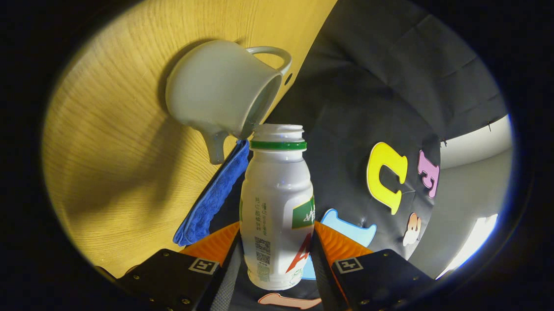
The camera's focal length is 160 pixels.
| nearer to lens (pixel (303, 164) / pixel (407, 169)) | pixel (303, 164) |
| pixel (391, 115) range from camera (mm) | 584 |
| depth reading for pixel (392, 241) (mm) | 467 |
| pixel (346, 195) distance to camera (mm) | 494 |
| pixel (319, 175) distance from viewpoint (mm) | 506 |
